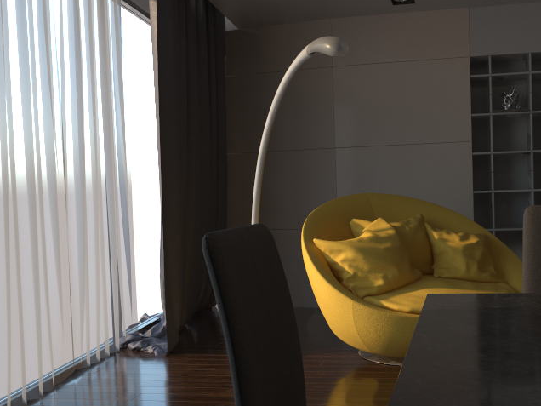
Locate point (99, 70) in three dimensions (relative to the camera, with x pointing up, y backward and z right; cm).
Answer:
(86, -495, -110)

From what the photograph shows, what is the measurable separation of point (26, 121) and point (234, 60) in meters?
3.19

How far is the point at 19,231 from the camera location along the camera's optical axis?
3877 millimetres

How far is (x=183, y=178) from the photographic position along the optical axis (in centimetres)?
551

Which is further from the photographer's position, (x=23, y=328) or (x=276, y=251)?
(x=23, y=328)

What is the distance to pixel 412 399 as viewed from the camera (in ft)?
3.07

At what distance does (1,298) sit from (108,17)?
88.8 inches

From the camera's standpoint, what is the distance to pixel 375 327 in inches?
159

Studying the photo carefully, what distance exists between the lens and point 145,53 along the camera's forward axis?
6.10 metres

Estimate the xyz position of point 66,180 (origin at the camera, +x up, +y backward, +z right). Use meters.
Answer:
(0.12, -4.37, -1.16)

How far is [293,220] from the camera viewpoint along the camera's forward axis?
664 cm

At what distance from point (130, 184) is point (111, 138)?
53cm

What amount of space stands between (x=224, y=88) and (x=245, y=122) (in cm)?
36

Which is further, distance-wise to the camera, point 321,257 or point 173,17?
point 173,17

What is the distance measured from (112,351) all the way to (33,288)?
1206 millimetres

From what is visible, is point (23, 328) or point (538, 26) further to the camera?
point (538, 26)

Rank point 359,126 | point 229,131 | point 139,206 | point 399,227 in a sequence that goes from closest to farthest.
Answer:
point 399,227, point 139,206, point 359,126, point 229,131

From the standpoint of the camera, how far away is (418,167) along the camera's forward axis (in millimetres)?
6274

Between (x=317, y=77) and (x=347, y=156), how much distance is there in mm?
728

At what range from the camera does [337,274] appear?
4435 millimetres

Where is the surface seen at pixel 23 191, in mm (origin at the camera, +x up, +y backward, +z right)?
(58, -3886, -1249)

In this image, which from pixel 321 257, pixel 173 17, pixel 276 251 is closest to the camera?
pixel 276 251
